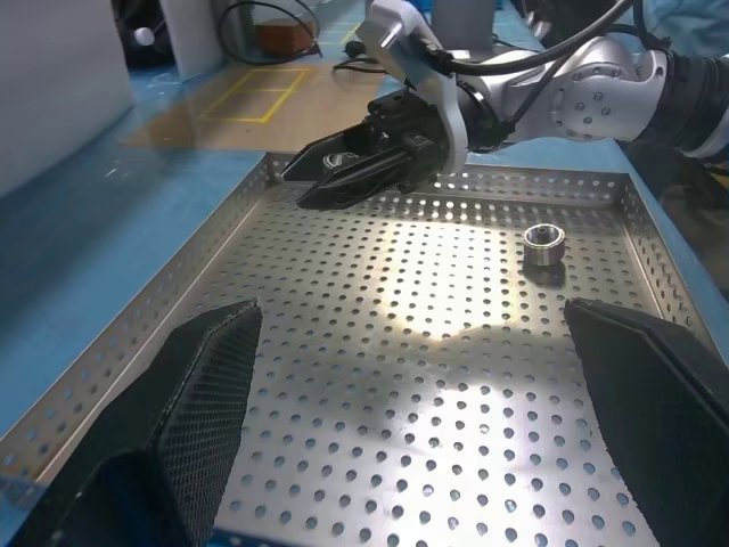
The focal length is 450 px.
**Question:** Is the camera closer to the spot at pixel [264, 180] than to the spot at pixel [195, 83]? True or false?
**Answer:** True.

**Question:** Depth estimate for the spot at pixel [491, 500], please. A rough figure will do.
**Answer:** Approximately 0.24 m.

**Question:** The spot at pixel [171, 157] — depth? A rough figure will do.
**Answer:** Approximately 0.59 m.

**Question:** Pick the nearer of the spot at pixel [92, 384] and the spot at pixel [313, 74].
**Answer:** The spot at pixel [92, 384].

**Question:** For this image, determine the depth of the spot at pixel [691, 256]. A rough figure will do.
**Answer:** Approximately 0.38 m.

